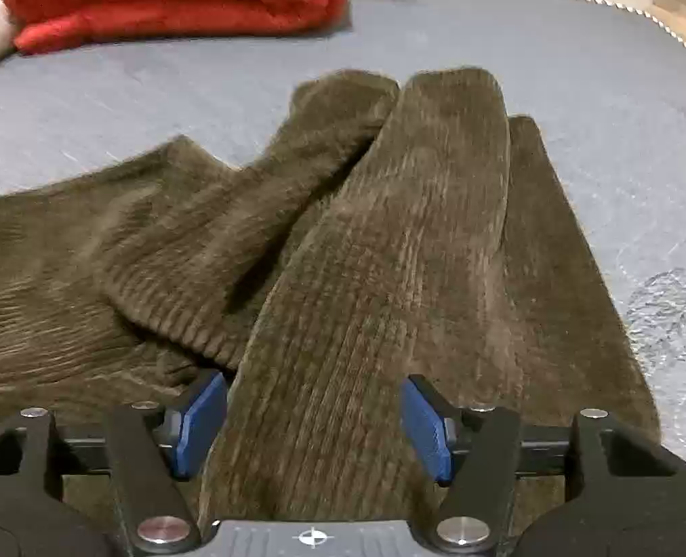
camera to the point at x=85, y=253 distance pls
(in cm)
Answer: Around 31.6 cm.
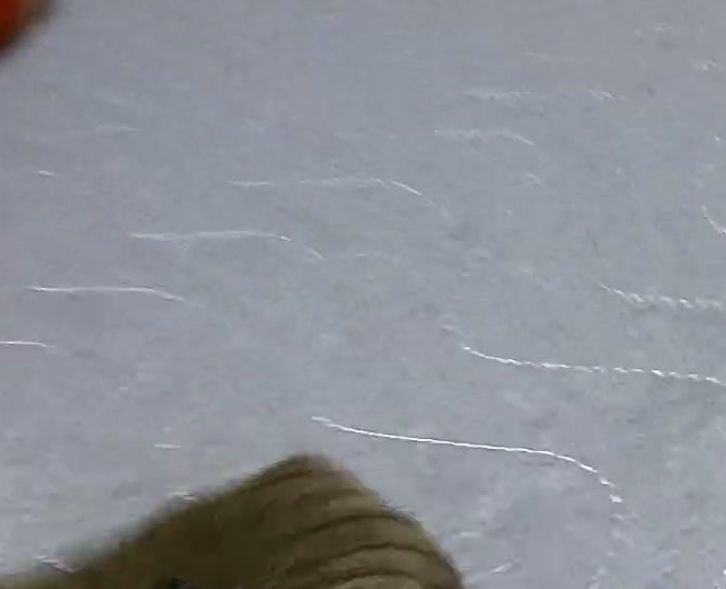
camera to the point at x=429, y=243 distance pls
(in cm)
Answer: Around 30.5 cm.
